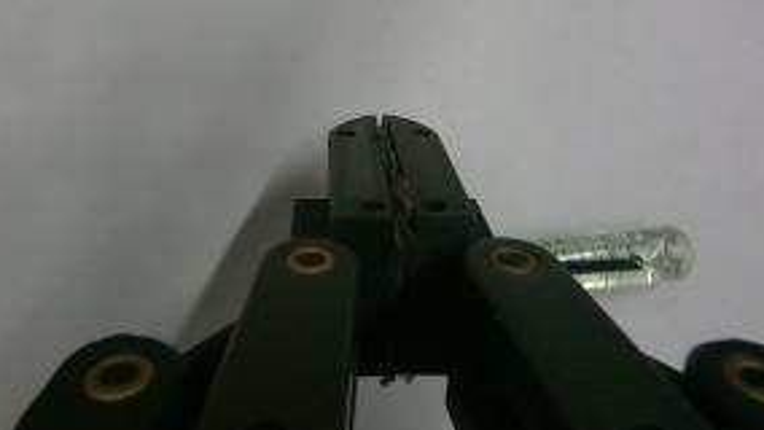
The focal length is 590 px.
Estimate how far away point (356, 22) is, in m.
0.132
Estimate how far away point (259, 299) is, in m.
0.061
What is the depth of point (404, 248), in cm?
7.4
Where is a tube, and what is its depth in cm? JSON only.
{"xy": [620, 259], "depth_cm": 11.1}
